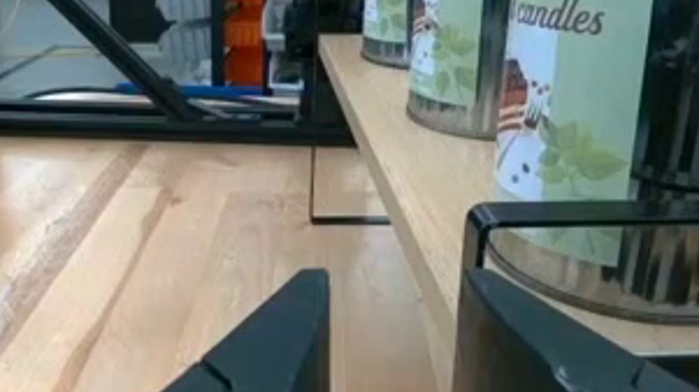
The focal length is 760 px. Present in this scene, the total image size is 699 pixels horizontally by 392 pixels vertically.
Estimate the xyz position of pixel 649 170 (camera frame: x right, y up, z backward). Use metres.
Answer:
(0.067, 0.006, -0.173)

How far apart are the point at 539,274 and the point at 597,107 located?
4.6 cm

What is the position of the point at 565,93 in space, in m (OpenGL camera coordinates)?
(0.050, 0.024, -0.177)

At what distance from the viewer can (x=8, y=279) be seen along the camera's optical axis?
481 millimetres

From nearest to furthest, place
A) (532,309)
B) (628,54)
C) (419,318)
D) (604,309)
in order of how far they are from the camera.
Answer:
1. (532,309)
2. (628,54)
3. (604,309)
4. (419,318)

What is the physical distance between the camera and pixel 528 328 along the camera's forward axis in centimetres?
8.5

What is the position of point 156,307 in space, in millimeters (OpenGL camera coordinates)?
(-118, -68, -456)

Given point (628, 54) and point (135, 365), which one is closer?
point (628, 54)

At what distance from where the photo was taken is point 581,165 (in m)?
0.18

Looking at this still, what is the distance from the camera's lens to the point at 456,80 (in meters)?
0.31

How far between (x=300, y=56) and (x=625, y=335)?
57.9 cm

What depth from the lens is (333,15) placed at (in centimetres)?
67.7

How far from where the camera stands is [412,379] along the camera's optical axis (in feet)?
1.31

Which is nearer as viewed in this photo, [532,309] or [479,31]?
[532,309]

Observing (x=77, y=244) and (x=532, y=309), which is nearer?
(x=532, y=309)

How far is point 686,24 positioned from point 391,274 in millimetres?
363

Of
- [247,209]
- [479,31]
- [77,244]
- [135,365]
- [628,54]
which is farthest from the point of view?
[247,209]

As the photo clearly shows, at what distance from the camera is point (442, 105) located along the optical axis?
0.32m

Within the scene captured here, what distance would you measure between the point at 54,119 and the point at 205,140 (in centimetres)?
16.0

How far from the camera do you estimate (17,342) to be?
41.5cm

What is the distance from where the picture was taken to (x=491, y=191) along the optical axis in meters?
0.26

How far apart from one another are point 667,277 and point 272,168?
53.4cm

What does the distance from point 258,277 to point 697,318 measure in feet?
1.14
